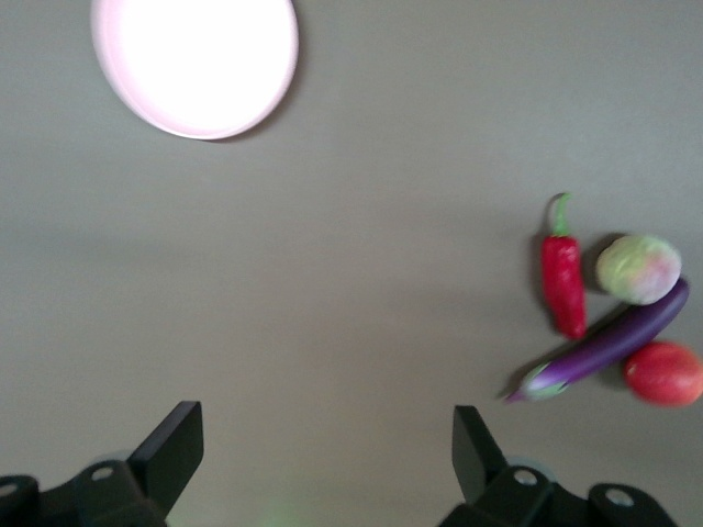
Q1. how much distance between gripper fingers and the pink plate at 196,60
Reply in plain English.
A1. Measured at the fingertips, my distance to the pink plate at 196,60 is 42.5 centimetres.

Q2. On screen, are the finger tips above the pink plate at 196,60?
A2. No.

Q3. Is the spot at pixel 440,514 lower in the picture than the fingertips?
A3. Yes.

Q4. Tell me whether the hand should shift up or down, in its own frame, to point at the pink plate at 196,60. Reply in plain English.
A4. For pointing at the pink plate at 196,60, the required vertical shift in the tool frame is up.

